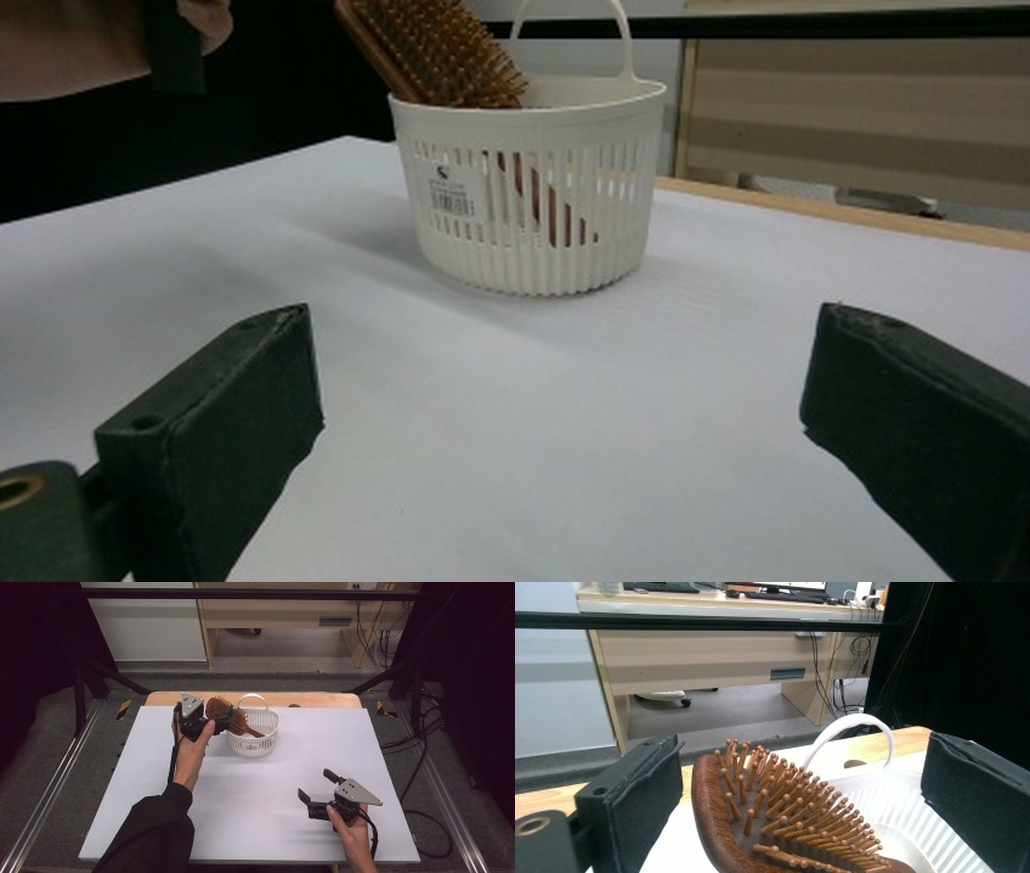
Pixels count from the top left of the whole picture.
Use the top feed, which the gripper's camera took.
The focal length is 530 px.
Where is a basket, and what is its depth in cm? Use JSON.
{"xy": [534, 208], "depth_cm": 26.3}
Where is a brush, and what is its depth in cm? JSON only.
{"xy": [432, 47], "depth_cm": 30.4}
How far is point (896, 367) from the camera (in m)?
0.073
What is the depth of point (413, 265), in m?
0.337
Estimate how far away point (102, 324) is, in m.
0.291
